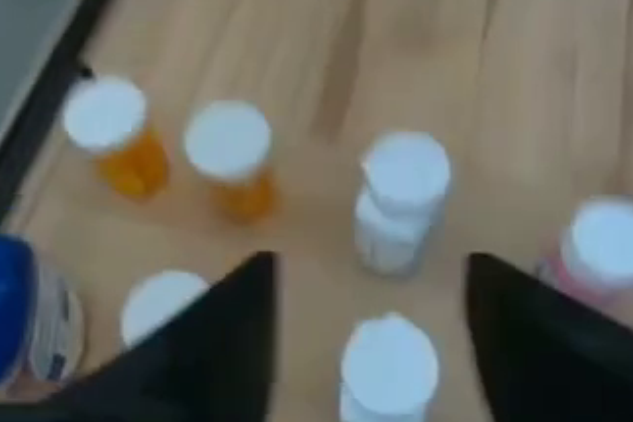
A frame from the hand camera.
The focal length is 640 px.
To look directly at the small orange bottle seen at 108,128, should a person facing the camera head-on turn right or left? Right.
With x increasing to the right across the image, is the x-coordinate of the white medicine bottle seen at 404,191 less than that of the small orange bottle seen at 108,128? No.
